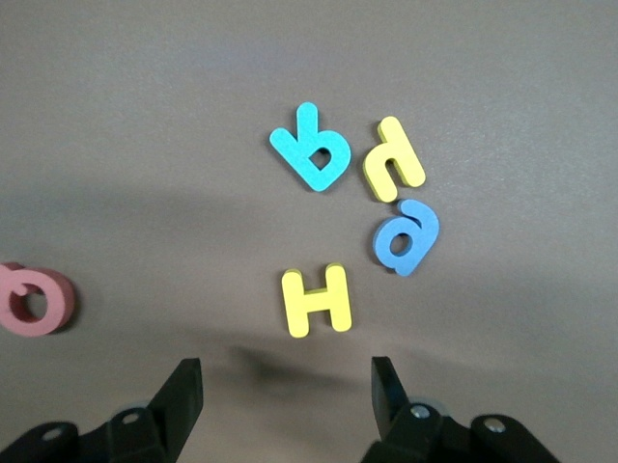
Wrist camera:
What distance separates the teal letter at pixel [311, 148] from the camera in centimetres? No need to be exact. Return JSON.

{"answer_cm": 16}

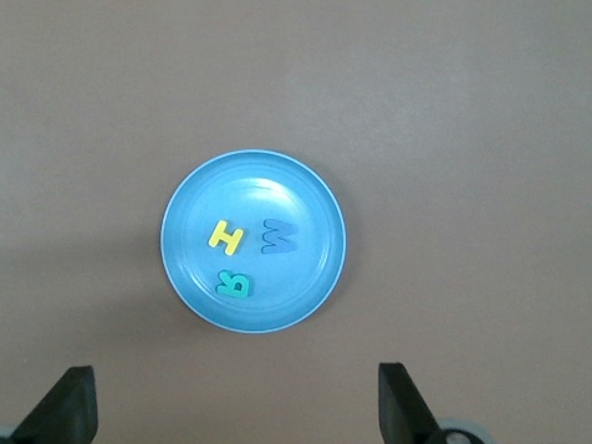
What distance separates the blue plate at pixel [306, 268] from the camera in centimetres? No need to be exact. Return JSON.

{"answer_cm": 53}

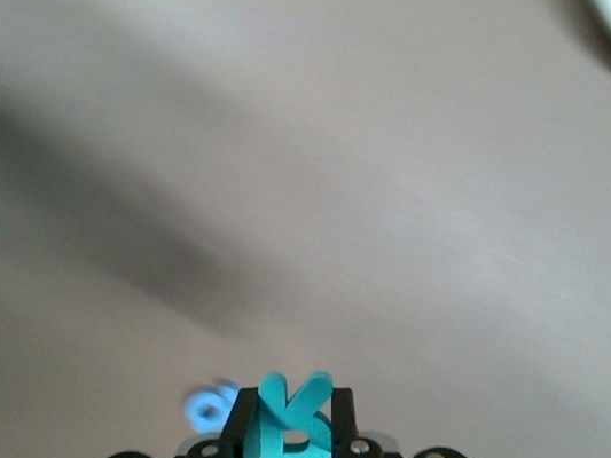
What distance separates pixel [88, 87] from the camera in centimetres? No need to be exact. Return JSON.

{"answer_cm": 24}

